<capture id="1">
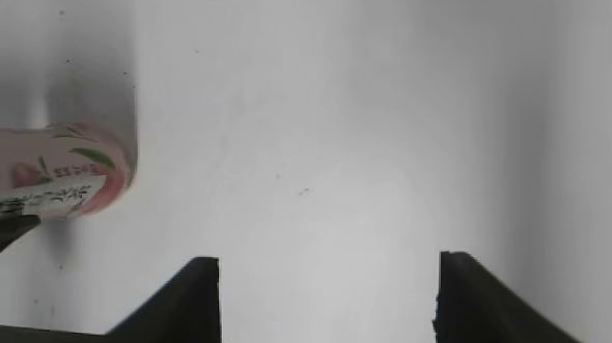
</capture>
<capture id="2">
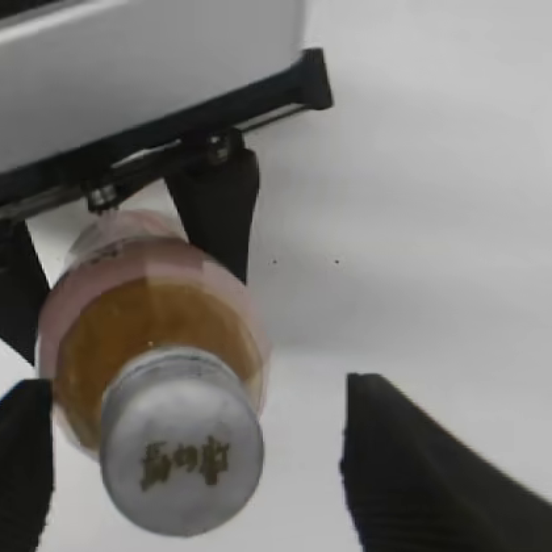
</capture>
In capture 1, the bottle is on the left.
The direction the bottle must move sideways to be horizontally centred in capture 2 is right.
